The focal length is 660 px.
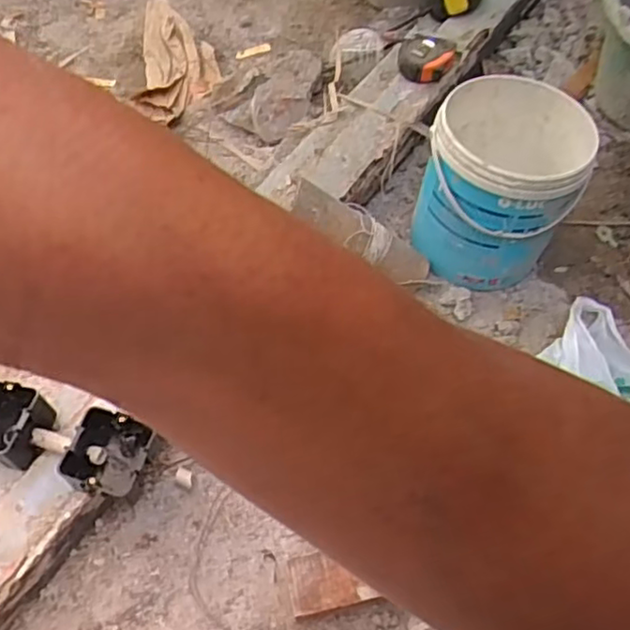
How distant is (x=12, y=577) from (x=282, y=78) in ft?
2.459

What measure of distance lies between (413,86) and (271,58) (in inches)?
10.22

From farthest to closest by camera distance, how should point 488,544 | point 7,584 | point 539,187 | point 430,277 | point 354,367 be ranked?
point 430,277, point 539,187, point 7,584, point 488,544, point 354,367

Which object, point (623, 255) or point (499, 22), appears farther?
point (499, 22)

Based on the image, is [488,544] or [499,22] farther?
[499,22]

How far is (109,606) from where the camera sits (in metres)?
0.612

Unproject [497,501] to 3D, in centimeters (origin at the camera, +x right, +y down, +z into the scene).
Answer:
(3.6, 3.7, 13.0)

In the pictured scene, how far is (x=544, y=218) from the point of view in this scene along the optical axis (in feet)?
2.425

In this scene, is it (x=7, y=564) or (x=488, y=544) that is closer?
(x=488, y=544)

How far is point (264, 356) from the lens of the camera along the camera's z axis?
10.4 centimetres

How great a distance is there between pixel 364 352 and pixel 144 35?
110.4cm

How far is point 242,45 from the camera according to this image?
108.0 centimetres

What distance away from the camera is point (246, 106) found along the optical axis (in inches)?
37.16

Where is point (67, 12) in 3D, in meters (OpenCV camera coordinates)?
(-0.436, -0.532, 1.157)

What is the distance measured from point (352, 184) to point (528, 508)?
71.1 centimetres

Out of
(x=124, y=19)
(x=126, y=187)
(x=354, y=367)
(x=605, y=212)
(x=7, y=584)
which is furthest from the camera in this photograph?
(x=124, y=19)

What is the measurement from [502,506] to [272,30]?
1.092 metres

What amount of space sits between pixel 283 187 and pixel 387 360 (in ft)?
2.356

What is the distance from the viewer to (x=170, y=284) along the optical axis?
9.1 cm

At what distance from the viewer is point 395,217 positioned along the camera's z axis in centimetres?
89.4

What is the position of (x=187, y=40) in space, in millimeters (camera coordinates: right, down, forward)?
(-206, -440, 1057)

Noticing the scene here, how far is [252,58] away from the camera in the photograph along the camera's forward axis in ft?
3.466

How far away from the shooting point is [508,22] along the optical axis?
1.047 metres
